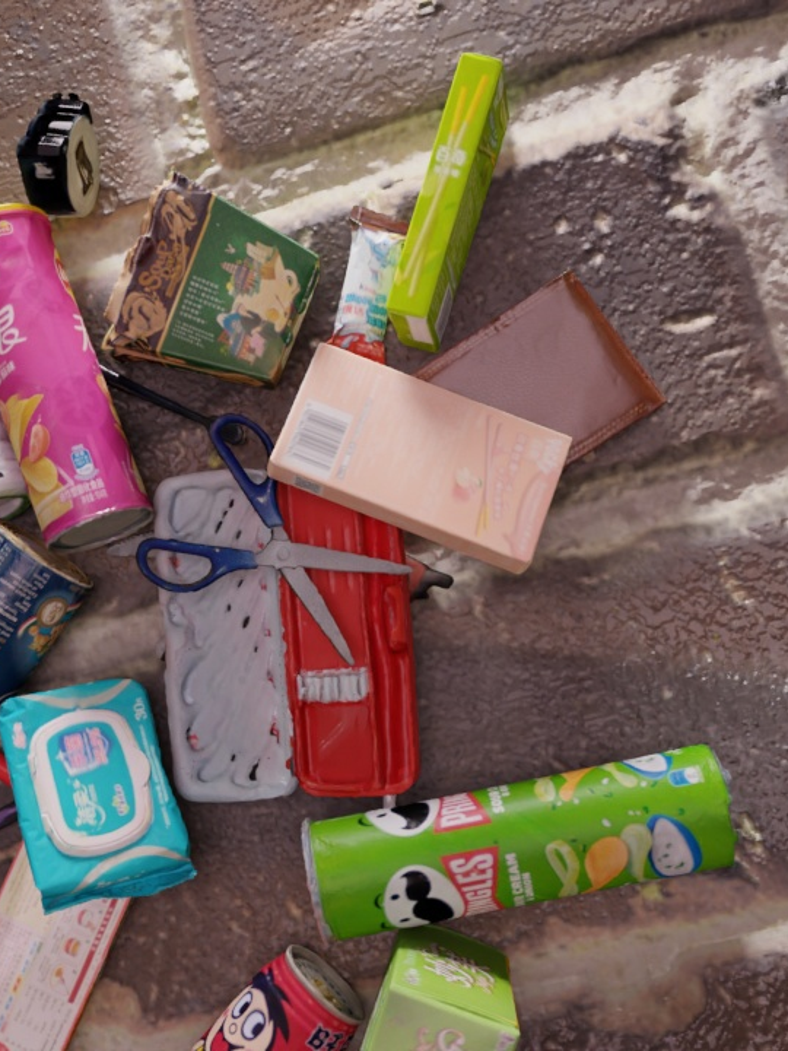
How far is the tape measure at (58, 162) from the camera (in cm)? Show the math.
Opposite edges: (58, 92), (58, 217)
Real span across the view ~ 8.0 cm
Span in pixels = 217 - 92 = 125 px
Focal length ~ 1340 px
Depth = focal length * real span / span in pixels = 1340 * 8.0 / 125 = 85.8 cm
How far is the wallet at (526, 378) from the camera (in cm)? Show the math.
Opposite edges: (419, 378), (574, 275)
Real span across the view ~ 11.2 cm
Span in pixels = sqrt((574 - 419)**2 + (378 - 275)**2) = 186 px
Depth = focal length * real span / span in pixels = 1340 * 11.2 / 186 = 80.7 cm
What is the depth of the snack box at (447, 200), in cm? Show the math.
Opposite edges: (494, 57), (408, 345)
Real span across the view ~ 17.9 cm
Span in pixels = sqrt((494 - 408)**2 + (345 - 57)**2) = 301 px
Depth = focal length * real span / span in pixels = 1340 * 17.9 / 301 = 79.7 cm
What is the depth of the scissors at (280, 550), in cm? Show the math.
Opposite edges: (146, 539), (355, 663)
Real span across the view ~ 14.3 cm
Span in pixels = sqrt((355 - 146)**2 + (663 - 539)**2) = 243 px
Depth = focal length * real span / span in pixels = 1340 * 14.3 / 243 = 78.9 cm
